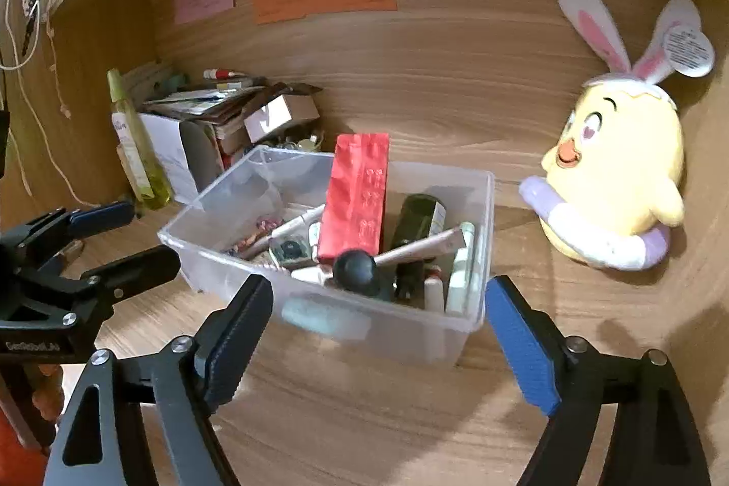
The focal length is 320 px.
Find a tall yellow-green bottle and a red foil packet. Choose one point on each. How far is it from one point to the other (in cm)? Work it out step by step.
Tall yellow-green bottle: at (146, 171), depth ~ 36.0 cm
Red foil packet: at (356, 194), depth ~ 28.3 cm
Offset across the image ~ 31.1 cm
Depth offset = 36.0 - 28.3 = 7.7 cm
Distance = sqrt(offset across the image**2 + depth offset**2) = sqrt(31.1**2 + 7.7**2) = 32.0 cm
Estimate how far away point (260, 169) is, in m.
0.34
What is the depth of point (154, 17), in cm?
40.1
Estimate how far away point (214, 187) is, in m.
0.28
